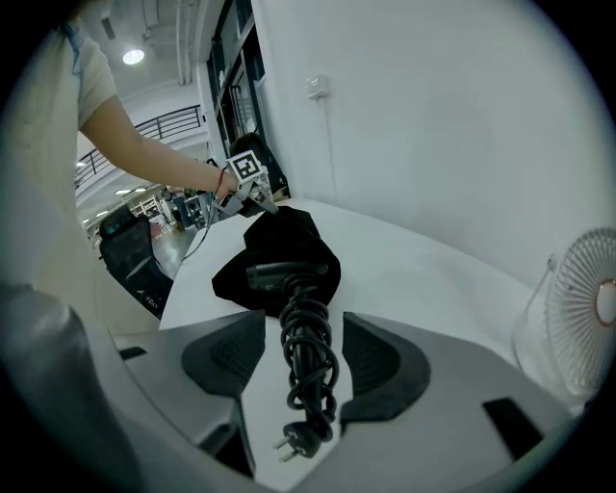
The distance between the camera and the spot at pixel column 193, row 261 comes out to 38.6 centimeters.
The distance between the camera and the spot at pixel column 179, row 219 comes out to 324.6 centimeters.
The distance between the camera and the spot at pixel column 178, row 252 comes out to 232.9 centimeters.
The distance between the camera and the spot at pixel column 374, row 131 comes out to 37.5 centimeters.
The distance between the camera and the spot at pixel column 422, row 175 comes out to 32.9 centimeters.
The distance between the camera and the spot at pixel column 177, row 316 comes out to 21.1 centimeters.
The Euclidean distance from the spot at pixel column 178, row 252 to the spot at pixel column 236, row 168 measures 311.7 centimeters.
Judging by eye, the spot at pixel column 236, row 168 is 30.4 centimeters from the camera.
